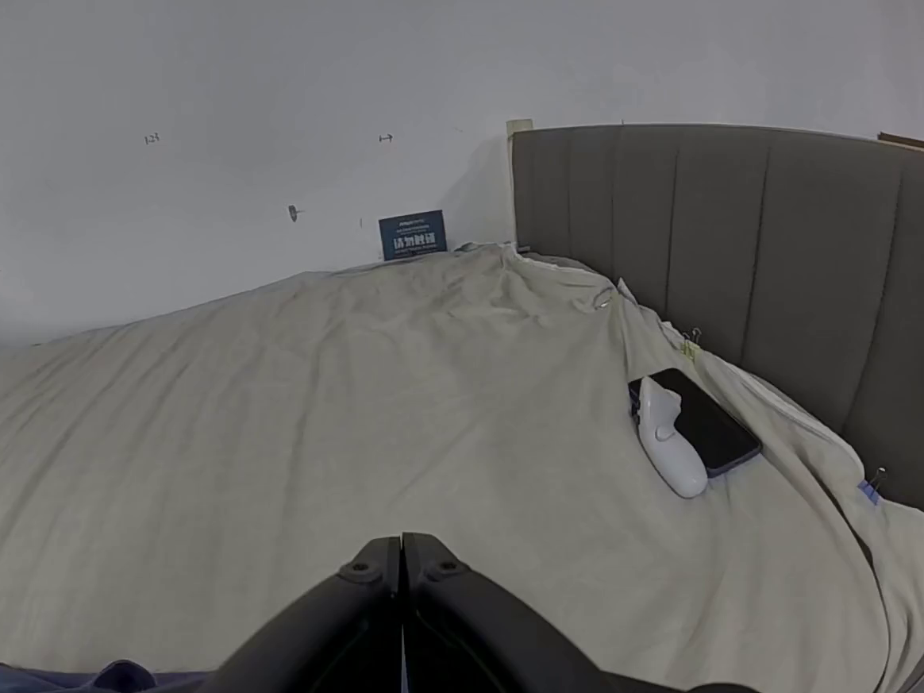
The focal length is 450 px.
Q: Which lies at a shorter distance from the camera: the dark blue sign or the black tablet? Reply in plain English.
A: Between the dark blue sign and the black tablet, the lens is nearest to the black tablet.
